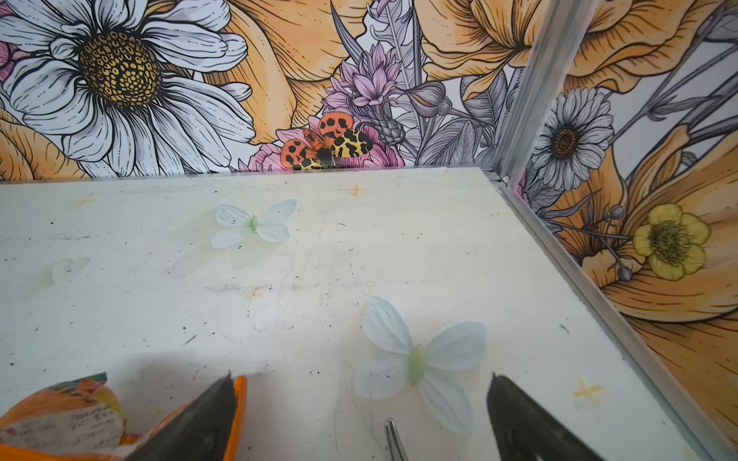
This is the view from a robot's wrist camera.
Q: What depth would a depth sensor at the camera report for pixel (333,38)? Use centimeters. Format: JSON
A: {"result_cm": 33.4}
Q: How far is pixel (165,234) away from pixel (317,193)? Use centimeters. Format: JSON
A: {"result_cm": 19.0}
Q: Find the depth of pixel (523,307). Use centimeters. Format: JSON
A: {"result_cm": 23.9}
